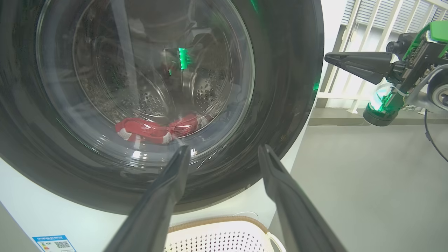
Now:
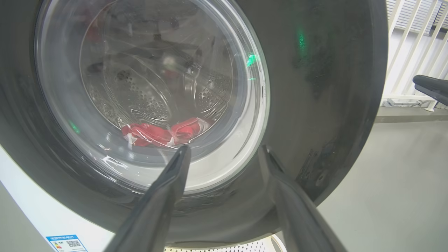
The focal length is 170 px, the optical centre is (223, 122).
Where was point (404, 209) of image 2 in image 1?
[400, 210]
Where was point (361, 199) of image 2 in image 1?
[358, 200]
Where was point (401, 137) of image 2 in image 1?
[396, 140]
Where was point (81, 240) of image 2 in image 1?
[70, 241]
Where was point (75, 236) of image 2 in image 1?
[64, 237]
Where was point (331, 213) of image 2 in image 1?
[329, 214]
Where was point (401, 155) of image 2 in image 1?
[396, 157]
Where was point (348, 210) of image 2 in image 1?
[346, 211]
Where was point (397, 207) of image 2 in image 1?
[394, 208]
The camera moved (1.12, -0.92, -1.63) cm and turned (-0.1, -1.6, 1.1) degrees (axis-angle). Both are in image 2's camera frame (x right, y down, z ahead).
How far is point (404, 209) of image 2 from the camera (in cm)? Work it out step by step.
Match in image 1: (400, 210)
Lens distortion: too large to triangulate
Depth ~ 62.3 cm
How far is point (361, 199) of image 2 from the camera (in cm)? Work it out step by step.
Match in image 1: (358, 200)
Lens distortion: too large to triangulate
Depth ~ 66.7 cm
